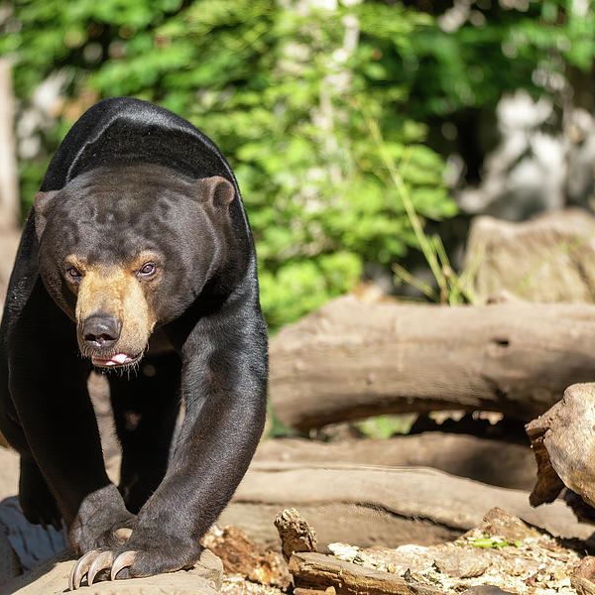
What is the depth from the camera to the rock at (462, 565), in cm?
609.8
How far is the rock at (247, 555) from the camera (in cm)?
719.1
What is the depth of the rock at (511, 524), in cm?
677.7
